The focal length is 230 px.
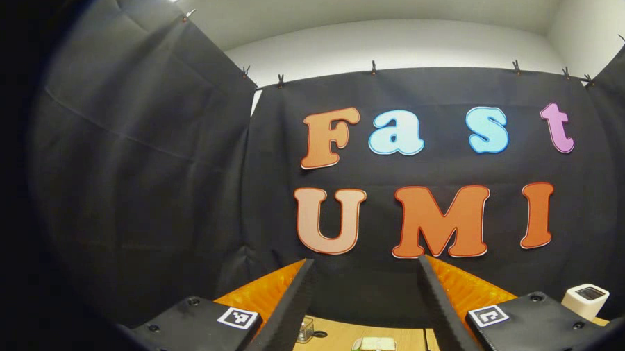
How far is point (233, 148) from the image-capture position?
1.089 metres

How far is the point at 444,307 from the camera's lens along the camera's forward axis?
7.2cm

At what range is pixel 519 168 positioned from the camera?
585mm

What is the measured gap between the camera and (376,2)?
1590 millimetres

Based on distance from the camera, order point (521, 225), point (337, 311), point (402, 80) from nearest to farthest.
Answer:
point (521, 225)
point (337, 311)
point (402, 80)

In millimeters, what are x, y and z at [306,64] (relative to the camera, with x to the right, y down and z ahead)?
(-109, -1222, 1927)

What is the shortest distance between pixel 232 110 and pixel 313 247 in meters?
0.886

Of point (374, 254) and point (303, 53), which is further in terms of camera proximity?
point (303, 53)

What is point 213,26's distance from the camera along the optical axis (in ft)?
6.745

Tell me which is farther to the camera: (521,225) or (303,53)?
(303,53)

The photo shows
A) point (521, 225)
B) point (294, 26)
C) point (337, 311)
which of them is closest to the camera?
point (521, 225)

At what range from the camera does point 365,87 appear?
100.9 cm

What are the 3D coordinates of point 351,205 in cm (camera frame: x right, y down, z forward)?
(14.6, 13.4, 84.2)

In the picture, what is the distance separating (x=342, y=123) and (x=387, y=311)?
935mm

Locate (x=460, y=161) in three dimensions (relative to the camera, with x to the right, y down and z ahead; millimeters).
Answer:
(557, -56, 709)

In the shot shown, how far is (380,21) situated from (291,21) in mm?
1060

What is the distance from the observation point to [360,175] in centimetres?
86.9

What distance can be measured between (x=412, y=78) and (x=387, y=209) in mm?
740

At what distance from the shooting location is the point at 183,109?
2.592 ft

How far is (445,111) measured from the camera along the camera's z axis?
31.28 inches

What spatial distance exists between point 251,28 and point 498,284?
11.281ft

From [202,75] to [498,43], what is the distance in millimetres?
2664

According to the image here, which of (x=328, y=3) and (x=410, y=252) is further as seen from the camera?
(x=328, y=3)
